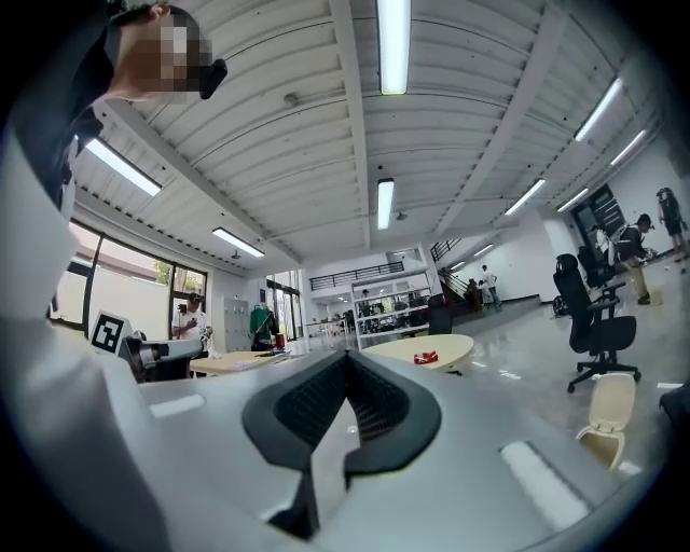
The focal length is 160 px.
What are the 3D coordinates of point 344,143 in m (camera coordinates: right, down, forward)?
(-0.066, -1.413, 1.529)

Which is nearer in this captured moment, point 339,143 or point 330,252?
point 339,143

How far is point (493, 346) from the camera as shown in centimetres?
214.2

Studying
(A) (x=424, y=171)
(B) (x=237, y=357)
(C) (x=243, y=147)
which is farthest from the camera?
(A) (x=424, y=171)

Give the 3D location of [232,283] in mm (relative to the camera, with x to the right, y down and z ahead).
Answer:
(-3321, 320, 3990)

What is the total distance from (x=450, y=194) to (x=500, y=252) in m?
3.175

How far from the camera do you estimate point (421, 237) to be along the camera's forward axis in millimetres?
4038

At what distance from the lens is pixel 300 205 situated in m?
2.409

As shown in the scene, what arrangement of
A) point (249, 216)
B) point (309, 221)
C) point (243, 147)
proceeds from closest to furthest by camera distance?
point (243, 147), point (249, 216), point (309, 221)

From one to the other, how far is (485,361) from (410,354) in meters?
1.763

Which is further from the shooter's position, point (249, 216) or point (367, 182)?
point (249, 216)

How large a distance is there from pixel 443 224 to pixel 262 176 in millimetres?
3786

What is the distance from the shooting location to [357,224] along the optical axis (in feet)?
10.705

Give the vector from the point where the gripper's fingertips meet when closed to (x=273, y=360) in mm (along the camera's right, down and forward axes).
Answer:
(-820, 903, 1418)

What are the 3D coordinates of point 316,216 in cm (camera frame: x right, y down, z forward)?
(-60.3, -98.5, 276.9)

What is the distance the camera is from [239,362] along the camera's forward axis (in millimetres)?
1306

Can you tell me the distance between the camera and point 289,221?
108.97 inches

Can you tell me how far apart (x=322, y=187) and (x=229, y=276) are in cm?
370.2

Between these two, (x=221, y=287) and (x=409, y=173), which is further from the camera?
(x=221, y=287)

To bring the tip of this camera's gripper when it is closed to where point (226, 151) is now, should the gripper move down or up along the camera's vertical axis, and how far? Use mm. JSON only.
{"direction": "up", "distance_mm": 1341}

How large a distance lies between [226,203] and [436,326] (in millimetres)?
3282

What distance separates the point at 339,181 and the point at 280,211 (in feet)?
3.563

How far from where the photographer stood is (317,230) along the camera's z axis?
10.584ft

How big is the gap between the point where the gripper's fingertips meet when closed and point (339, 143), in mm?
2036

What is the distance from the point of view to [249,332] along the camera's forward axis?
3.708 m

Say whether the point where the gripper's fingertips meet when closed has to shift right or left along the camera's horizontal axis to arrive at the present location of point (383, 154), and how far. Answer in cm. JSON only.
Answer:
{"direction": "right", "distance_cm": 41.0}

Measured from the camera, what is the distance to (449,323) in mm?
1701
